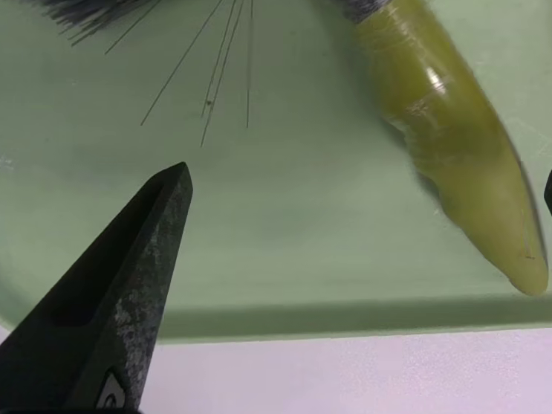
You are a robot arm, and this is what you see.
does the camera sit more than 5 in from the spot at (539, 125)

Yes

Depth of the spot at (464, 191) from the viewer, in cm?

Around 14.4 cm

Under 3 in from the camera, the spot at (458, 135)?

No

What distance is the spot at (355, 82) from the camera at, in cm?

Around 15.9 cm

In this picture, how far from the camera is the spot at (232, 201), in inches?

Around 6.9 in

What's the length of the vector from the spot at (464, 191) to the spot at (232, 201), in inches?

Around 3.2 in

